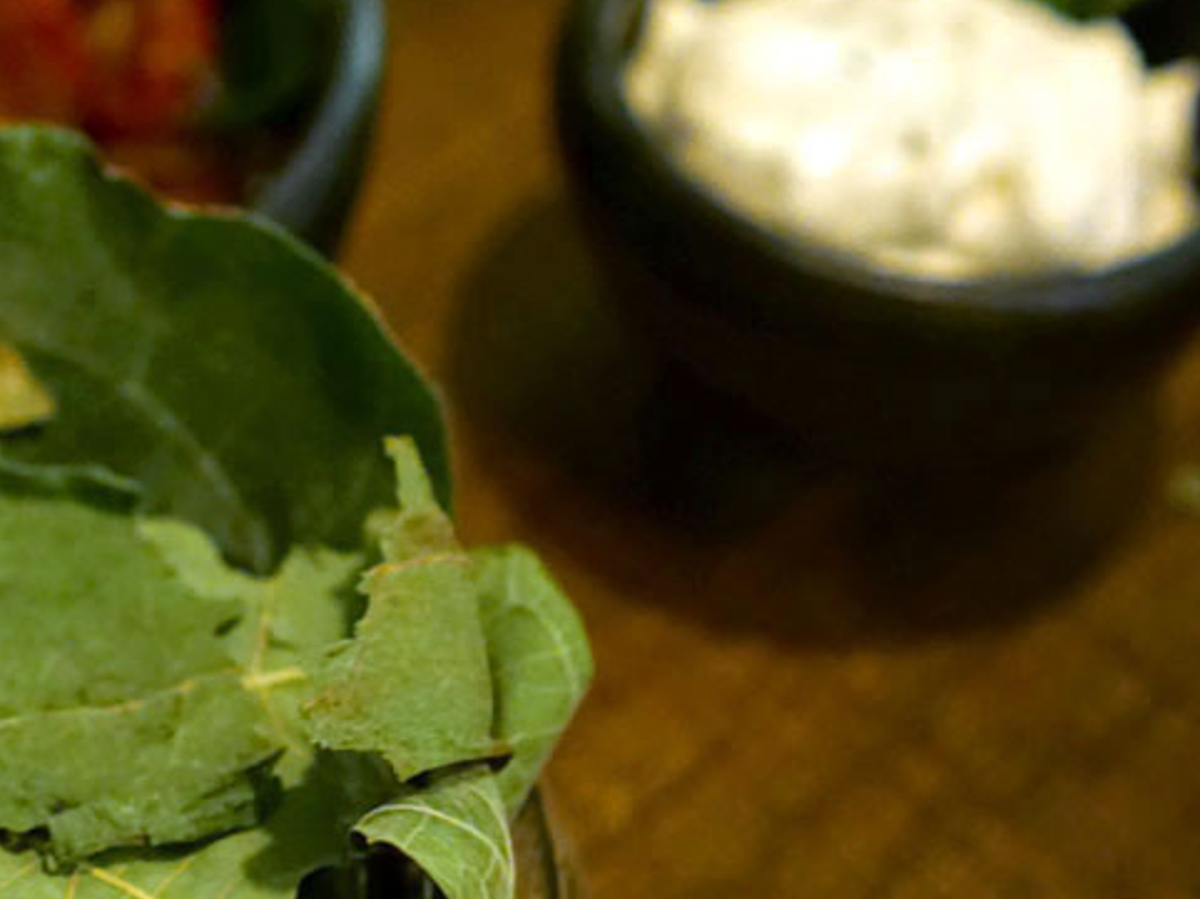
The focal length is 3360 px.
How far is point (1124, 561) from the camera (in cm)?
43.2
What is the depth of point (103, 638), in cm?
31.6
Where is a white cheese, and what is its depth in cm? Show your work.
Location: (917, 118)
Opposite edges: (633, 58), (1191, 170)
Apparent size = √((1191 - 633)² + (170 - 58)²) = 569 px
Actual size ≈ 6.9 cm
Distance = focal length · actual size / apparent size = 3360 · 6.9 / 569 = 40.7 cm
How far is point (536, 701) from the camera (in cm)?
31.1
